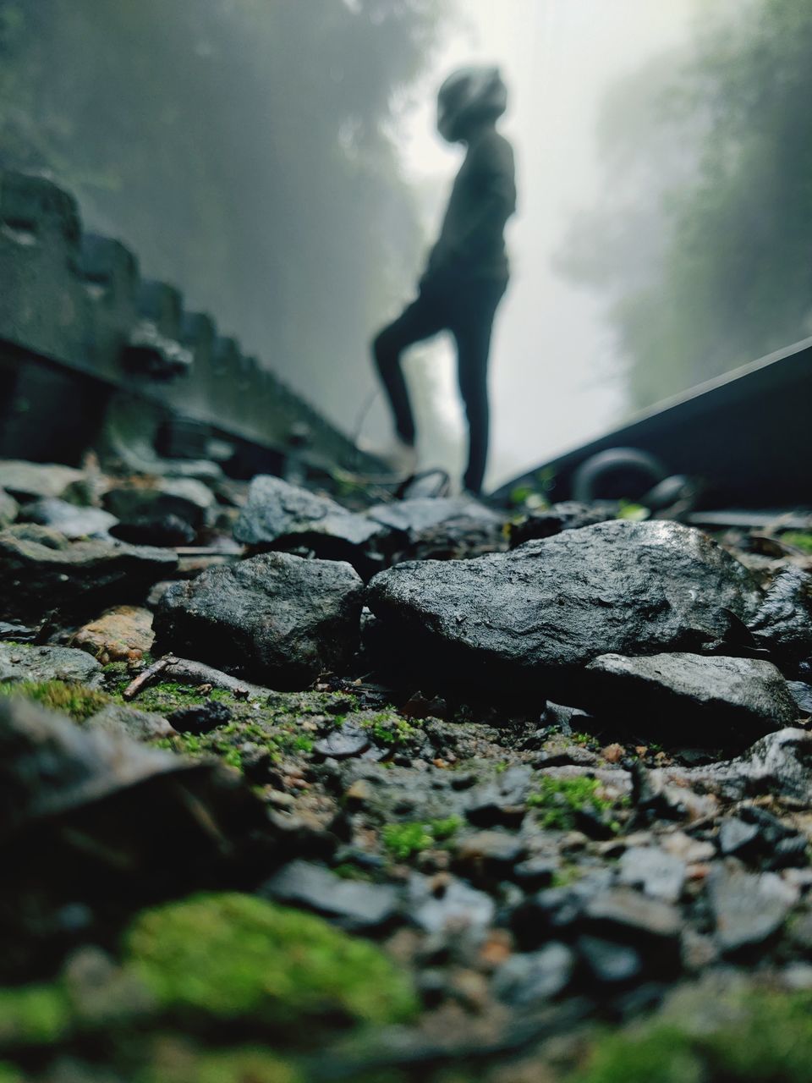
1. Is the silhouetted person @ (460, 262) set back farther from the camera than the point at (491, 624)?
Yes.
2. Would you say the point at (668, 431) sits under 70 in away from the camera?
No.
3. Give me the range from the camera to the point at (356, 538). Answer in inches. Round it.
Approximately 57 in.
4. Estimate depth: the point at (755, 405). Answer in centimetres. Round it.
I'd estimate 256 cm.
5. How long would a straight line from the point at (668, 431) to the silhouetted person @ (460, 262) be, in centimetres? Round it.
Looks like 117 cm.
